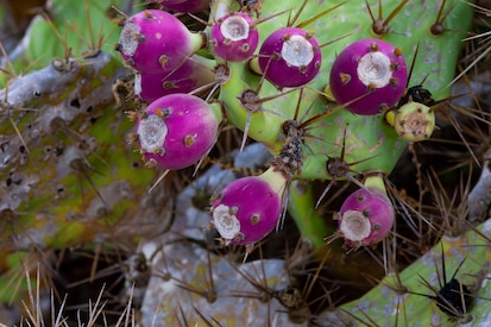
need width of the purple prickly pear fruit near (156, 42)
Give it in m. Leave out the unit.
0.039
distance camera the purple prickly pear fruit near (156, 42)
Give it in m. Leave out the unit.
0.793
